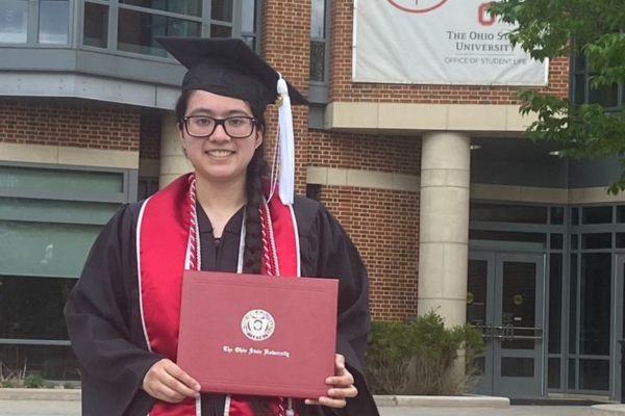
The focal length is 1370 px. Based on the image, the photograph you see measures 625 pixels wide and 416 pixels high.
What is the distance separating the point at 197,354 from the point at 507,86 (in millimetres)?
19369

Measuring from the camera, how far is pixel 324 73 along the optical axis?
23.2 m

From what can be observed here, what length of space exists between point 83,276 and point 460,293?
18902 millimetres

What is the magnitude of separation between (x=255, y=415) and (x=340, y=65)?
19.2 m

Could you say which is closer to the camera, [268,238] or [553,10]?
[268,238]

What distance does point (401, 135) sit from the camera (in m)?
23.8

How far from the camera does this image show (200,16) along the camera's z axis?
853 inches

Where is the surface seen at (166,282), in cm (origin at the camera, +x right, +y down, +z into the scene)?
(-42, 22, 397)

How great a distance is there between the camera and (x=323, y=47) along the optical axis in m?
23.3

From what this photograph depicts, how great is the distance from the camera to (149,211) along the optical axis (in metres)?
4.13

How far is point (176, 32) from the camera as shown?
21.5 metres

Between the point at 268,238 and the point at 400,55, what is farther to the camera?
the point at 400,55

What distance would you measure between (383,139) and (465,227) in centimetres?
219

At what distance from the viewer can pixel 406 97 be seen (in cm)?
2278

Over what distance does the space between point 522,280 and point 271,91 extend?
2188 cm

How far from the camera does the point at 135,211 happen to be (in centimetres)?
414

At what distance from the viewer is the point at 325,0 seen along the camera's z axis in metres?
23.3

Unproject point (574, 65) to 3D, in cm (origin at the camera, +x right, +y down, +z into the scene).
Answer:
(472, -258, 2469)

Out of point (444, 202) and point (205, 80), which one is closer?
point (205, 80)

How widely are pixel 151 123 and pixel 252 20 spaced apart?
2.45 metres

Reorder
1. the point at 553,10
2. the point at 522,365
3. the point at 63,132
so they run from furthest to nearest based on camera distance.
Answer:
1. the point at 522,365
2. the point at 63,132
3. the point at 553,10

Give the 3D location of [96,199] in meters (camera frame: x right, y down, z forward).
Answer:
(-3.36, -0.14, 21.27)

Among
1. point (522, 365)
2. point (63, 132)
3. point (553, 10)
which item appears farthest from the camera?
point (522, 365)
